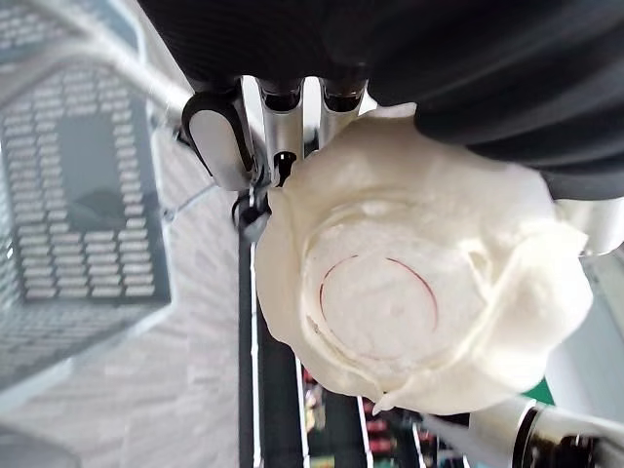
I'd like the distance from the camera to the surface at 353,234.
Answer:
The depth is 71 millimetres.
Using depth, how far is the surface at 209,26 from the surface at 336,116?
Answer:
Looks like 60 millimetres.
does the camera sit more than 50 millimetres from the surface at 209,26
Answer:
Yes
